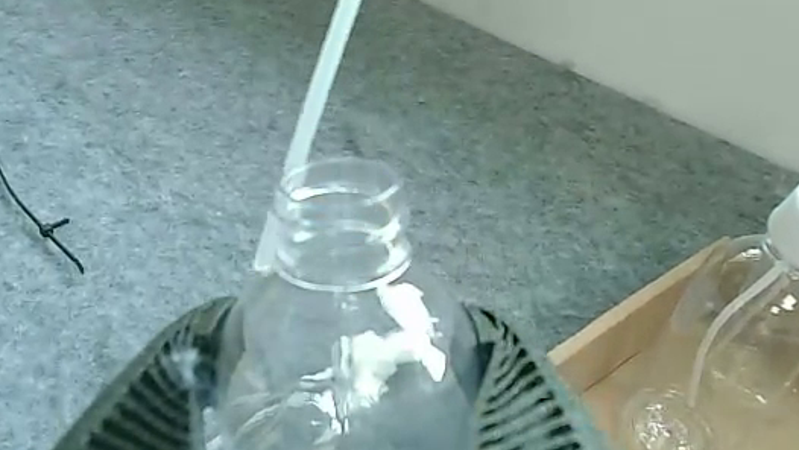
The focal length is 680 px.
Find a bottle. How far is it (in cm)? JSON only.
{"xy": [347, 358], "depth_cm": 10.9}
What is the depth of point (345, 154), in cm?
38.5
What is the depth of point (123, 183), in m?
0.35
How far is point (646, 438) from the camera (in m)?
0.26
